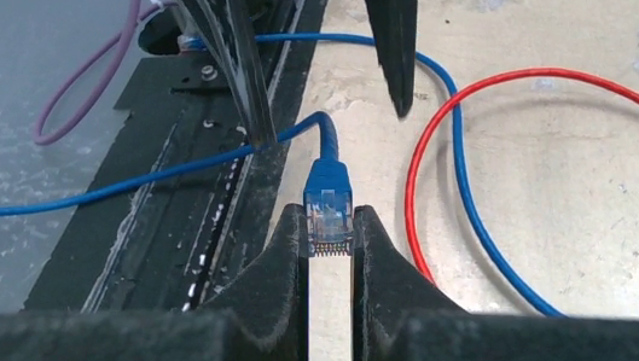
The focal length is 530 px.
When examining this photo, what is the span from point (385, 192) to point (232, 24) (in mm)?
214

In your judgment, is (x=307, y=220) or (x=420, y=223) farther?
(x=420, y=223)

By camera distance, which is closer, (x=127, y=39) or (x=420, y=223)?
(x=420, y=223)

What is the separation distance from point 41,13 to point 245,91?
0.534 meters

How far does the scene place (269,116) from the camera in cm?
16.1

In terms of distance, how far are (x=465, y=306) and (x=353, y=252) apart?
0.181 meters

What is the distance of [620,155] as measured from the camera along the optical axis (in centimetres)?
31.7

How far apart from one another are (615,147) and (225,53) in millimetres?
276

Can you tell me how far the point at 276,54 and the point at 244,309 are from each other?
385mm

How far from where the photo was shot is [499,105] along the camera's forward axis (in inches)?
14.29

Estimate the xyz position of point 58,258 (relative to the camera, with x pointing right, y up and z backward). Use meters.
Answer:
(-0.173, -0.052, -0.355)

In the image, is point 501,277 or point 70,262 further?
point 70,262

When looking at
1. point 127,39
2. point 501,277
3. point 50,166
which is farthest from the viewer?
point 127,39

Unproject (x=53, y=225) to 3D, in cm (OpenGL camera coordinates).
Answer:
(-18.6, -3.1, -37.5)

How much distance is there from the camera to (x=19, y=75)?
1.662 feet

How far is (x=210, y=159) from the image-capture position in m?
0.381

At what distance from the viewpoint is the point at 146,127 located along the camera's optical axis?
420mm

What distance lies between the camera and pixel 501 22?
41.6cm

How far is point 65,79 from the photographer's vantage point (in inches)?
19.12

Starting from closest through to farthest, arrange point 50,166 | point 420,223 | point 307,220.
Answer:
point 307,220 < point 420,223 < point 50,166

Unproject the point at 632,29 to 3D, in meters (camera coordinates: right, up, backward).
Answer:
(0.236, 0.114, -0.380)

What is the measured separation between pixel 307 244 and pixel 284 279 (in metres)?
0.030

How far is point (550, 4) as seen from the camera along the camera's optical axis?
16.41 inches
